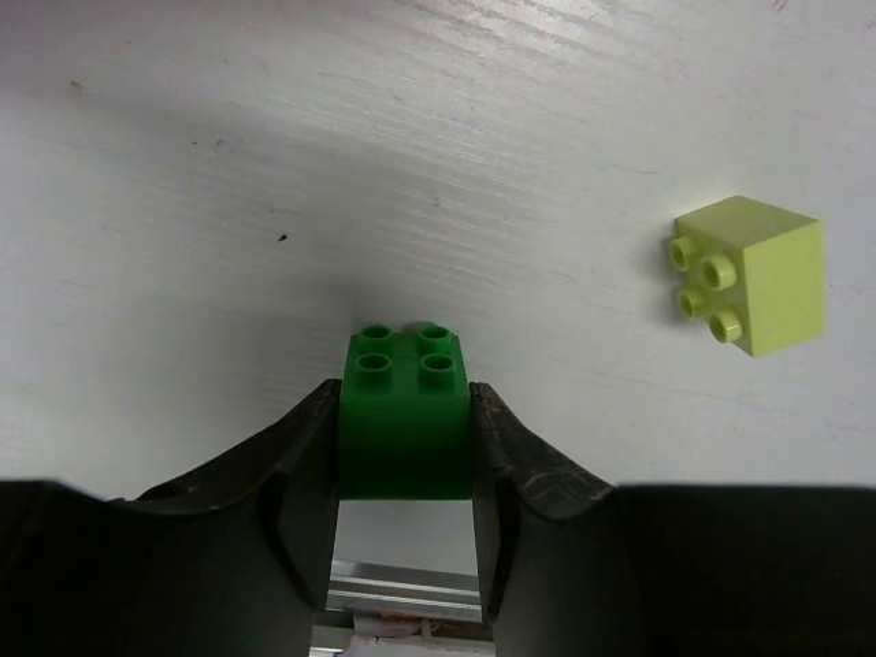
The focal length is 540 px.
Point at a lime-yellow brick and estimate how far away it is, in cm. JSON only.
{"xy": [749, 273], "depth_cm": 12.8}
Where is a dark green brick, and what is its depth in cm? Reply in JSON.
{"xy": [405, 389], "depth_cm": 13.2}
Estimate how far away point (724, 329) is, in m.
0.14
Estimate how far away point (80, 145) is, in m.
0.13
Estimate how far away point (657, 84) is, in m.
0.14
